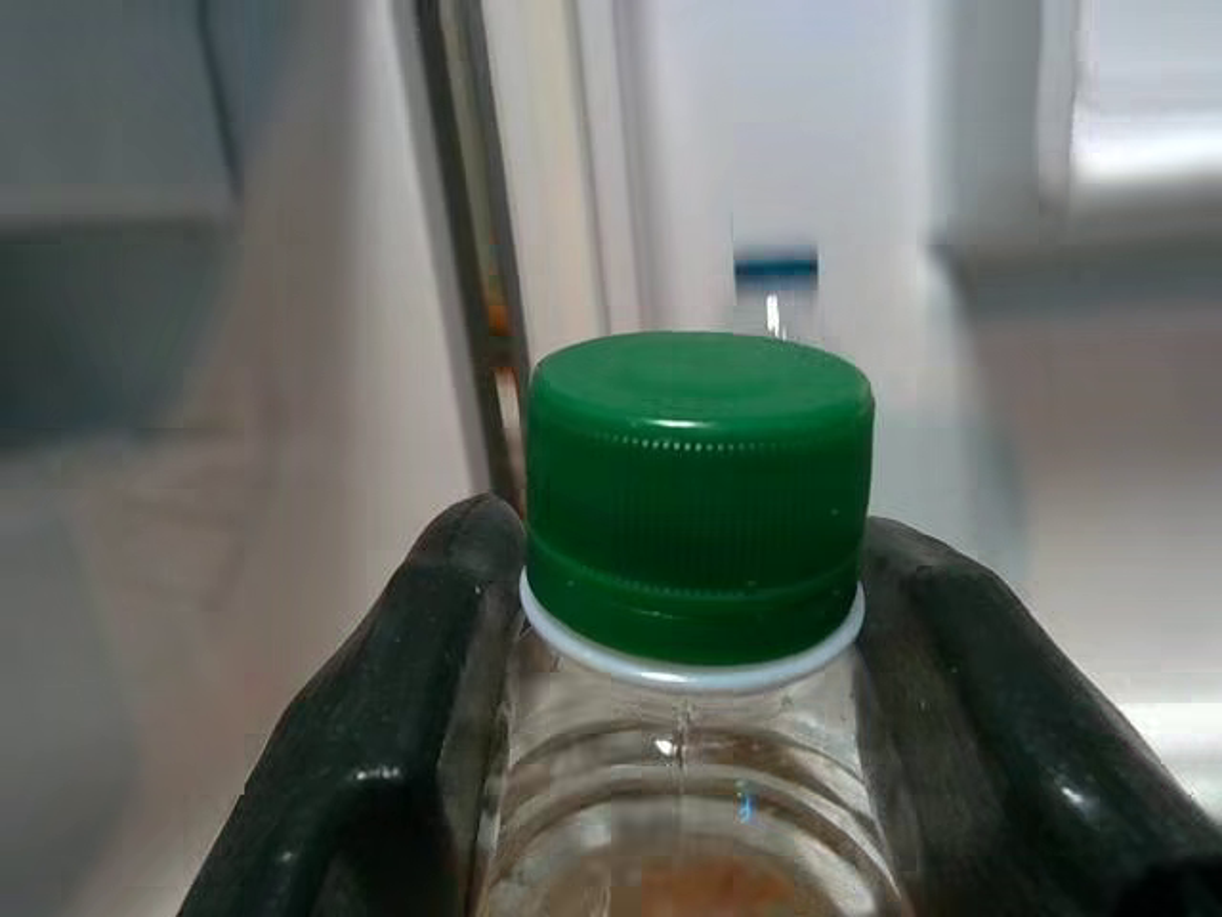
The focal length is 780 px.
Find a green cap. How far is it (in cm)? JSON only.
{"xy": [697, 463], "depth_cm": 5.8}
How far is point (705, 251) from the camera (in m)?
0.322
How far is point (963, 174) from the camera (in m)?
0.291
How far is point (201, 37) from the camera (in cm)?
32.9
